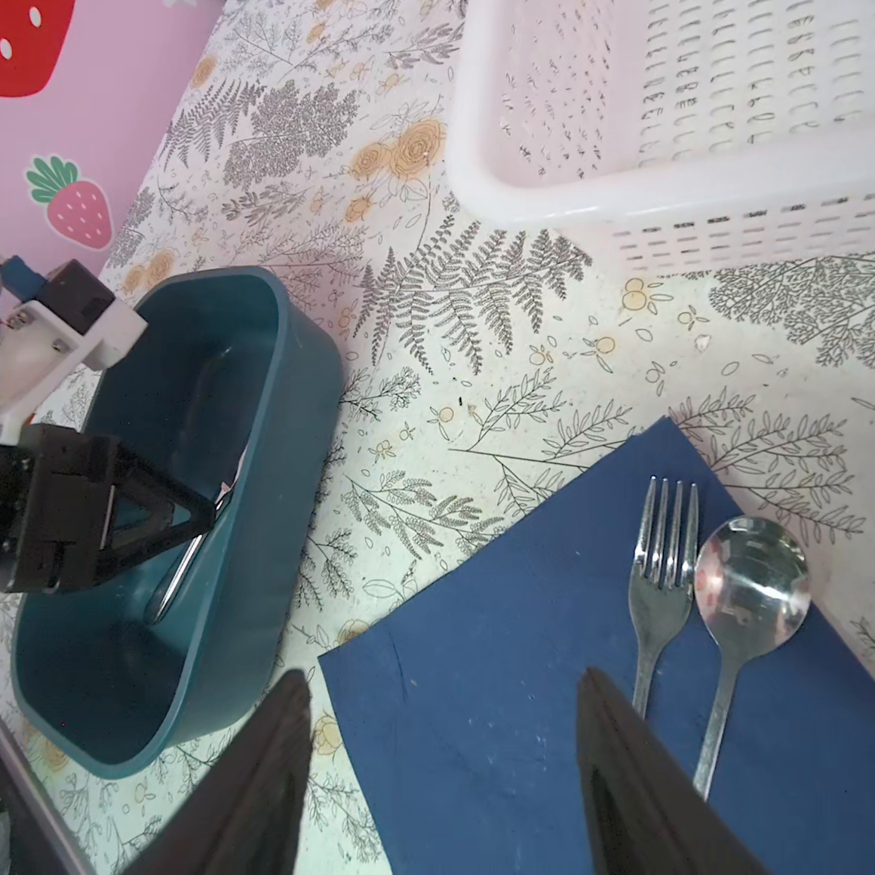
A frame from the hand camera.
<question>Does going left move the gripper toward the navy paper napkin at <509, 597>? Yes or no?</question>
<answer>No.</answer>
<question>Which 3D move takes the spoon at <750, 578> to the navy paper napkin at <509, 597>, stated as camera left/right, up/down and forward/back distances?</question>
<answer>79 mm left, 23 mm down, 49 mm forward.</answer>
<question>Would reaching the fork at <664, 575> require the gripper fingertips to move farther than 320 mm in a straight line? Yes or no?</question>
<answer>No.</answer>
